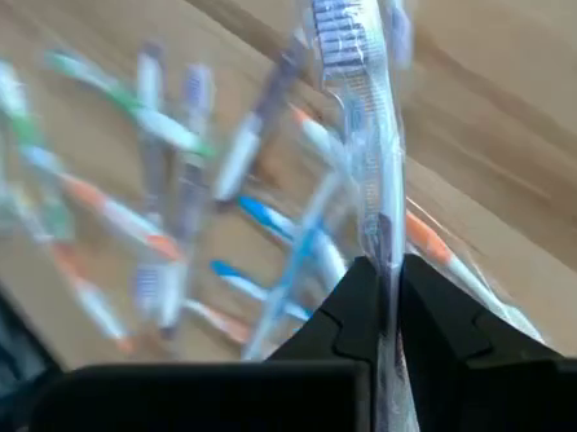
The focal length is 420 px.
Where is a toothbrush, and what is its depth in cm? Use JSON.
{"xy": [259, 120], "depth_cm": 26.3}
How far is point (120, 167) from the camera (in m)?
0.313
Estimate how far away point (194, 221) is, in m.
0.279
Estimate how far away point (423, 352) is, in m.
0.075
